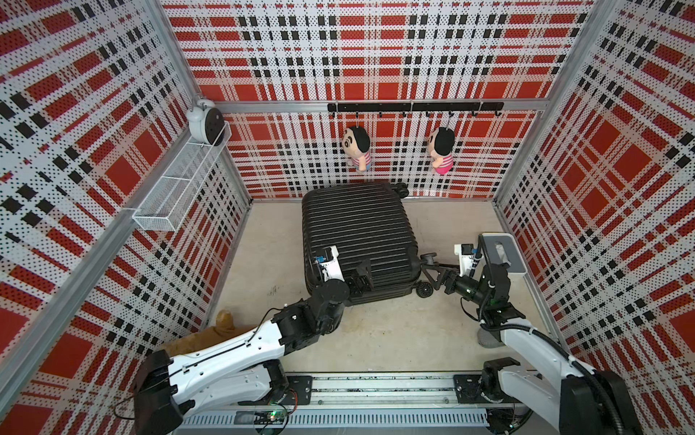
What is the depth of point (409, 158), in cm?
113.7
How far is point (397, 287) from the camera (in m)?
0.817
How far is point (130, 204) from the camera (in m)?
0.631
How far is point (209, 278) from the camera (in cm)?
98.0
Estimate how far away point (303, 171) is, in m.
1.178
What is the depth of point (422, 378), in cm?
77.8
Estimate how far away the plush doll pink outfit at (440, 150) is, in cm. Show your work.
Opposite edges: (438, 174), (443, 126)
True span ≈ 17.5 cm
Span in the image = sqrt((443 - 438)^2 + (174 - 126)^2) = 48 px
Focal length ≈ 270 px
Distance = focal length * true span / span in the image = 270 * 17.5 / 48 = 98.4 cm
